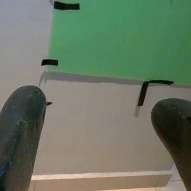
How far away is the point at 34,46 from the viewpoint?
0.550 metres

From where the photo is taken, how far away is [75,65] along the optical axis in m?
0.602

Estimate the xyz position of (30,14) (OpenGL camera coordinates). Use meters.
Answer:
(-0.153, 0.188, -0.505)

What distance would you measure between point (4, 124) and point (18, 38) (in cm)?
51.2

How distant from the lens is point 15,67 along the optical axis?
1.878 feet

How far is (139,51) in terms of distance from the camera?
61.6 centimetres

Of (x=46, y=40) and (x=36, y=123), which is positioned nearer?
(x=36, y=123)

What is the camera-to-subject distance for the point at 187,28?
23.88 inches

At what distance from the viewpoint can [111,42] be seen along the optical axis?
58.2cm

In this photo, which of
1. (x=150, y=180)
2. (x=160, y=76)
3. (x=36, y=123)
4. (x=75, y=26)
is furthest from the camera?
(x=150, y=180)

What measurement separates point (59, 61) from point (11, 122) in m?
0.530

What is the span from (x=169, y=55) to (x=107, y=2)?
24.4 centimetres

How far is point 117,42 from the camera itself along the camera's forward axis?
585 millimetres

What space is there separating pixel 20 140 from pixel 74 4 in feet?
1.631

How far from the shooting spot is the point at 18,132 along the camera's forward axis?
0.066 meters

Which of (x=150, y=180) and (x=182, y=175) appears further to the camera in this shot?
(x=150, y=180)

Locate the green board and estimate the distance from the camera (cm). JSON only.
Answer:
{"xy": [140, 28], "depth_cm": 57.6}

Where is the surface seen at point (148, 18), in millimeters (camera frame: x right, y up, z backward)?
(133, 196, -565)
